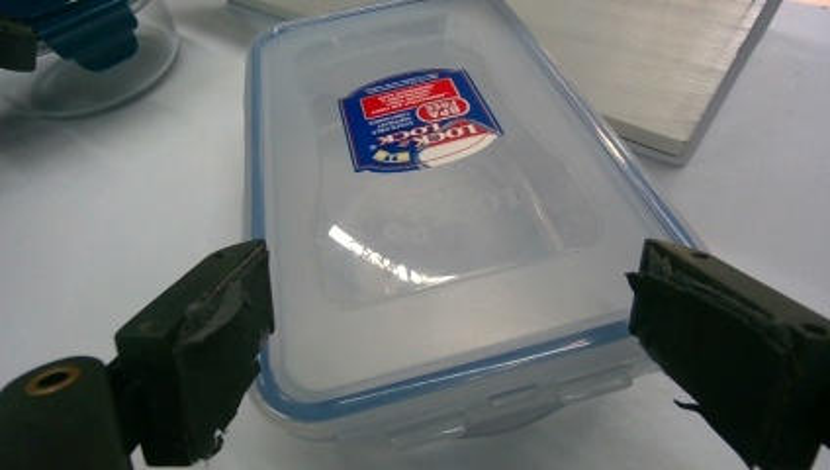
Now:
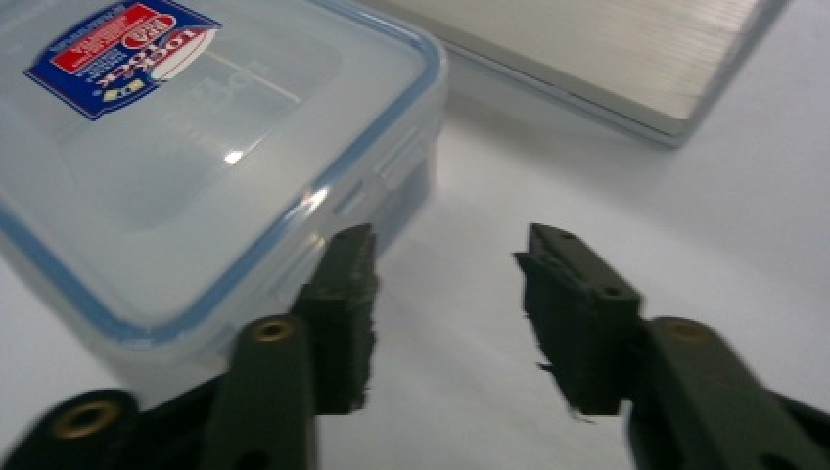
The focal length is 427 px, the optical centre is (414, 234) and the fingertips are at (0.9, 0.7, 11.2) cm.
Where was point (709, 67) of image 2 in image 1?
[702, 99]
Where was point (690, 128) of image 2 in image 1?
[690, 148]
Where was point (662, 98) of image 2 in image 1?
[664, 125]
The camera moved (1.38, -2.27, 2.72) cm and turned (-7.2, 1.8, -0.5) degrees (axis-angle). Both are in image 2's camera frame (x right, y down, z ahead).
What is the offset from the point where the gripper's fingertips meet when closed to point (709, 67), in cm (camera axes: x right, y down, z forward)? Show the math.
Match in image 1: (702, 99)
Lens distortion: small
With the camera's turn undone = (702, 99) rotated by (7.2, -1.8, 0.5) degrees = (698, 43)
Shift in y = 43 - 67 = -24 px
Pixels from centre = 43 - 234 = -191 px
Depth = (focal length * move down - pixels from centre * move ahead) / shift = (427 * (-2.27) - (-191) * 2.72) / (-24) = (-969.29 - (-519.52)) / (-24) = -449.77 / (-24) = 18.7 cm
Right of the camera ≈ 13.1 cm
Down from the camera ≈ -7.4 cm
Offset = (right, down, depth) - fingertips = (13.1, -7.4, 18.7) - (0.9, 0.7, 11.2) = (12.2, -8.1, 7.5) cm
Between the fingers? no
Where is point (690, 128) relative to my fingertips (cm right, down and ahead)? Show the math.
Match in image 1: (690, 148)
Lens distortion: small
With the camera's turn undone = (690, 148) rotated by (7.2, -1.8, 0.5) degrees = (681, 95)
Shift in y = 95 - 128 = -33 px
Pixels from centre = 95 - 234 = -139 px
Depth = (focal length * move down - pixels from centre * move ahead) / shift = (427 * (-2.27) - (-139) * 2.72) / (-33) = (-969.29 - (-378.08)) / (-33) = -591.21 / (-33) = 17.9 cm
Right of the camera = (x - centre x) * depth / focal length = (690 - 414) * 17.9 / 427 = 11.6 cm
Down from the camera = (y - centre y) * depth / focal length = (128 - 234) * 17.9 / 427 = -4.4 cm
Offset = (right, down, depth) - fingertips = (11.6, -4.4, 17.9) - (0.9, 0.7, 11.2) = (10.7, -5.1, 6.7) cm
Between the fingers? no
